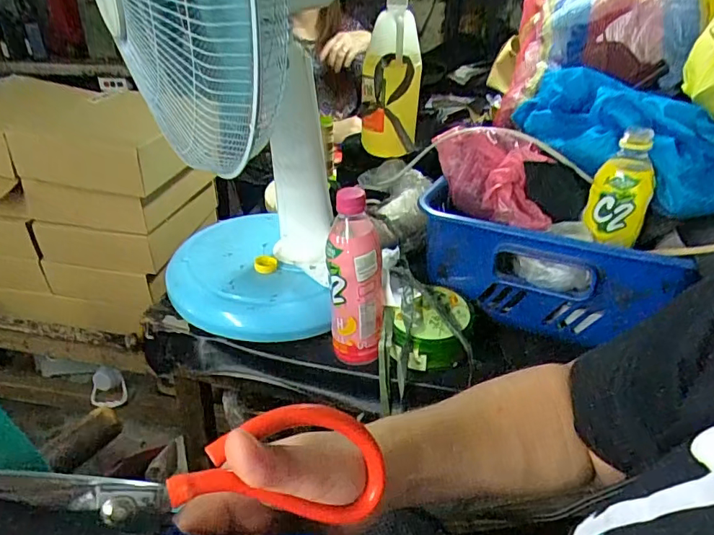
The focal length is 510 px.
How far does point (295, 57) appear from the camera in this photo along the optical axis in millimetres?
564

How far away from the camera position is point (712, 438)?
204mm

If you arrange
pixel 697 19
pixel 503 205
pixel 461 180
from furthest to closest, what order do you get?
pixel 697 19 → pixel 461 180 → pixel 503 205

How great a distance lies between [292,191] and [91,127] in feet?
0.971

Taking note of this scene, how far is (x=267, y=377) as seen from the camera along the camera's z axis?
622 millimetres

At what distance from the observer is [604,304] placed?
54.9 cm

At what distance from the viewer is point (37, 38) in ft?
6.927

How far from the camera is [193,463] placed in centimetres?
75.3

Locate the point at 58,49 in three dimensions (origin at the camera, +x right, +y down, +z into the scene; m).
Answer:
(-1.270, -0.924, 2.150)

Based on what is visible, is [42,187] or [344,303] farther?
[42,187]

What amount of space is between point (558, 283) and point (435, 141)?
273mm

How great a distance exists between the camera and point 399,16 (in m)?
0.744

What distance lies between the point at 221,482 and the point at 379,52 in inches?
28.53

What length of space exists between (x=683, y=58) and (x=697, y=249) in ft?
1.267

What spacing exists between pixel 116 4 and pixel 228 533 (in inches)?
17.97

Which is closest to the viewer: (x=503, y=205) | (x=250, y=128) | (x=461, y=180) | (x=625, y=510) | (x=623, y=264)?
(x=625, y=510)

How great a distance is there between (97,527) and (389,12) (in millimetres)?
731

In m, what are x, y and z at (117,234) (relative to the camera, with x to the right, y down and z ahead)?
(-0.379, -0.051, 0.786)

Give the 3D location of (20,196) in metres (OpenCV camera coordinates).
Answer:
(-0.545, -0.114, 0.801)

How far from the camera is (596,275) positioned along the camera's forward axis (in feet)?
1.752

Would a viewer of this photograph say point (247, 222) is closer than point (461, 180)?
No

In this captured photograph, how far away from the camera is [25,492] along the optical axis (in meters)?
0.174

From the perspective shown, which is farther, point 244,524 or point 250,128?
point 250,128
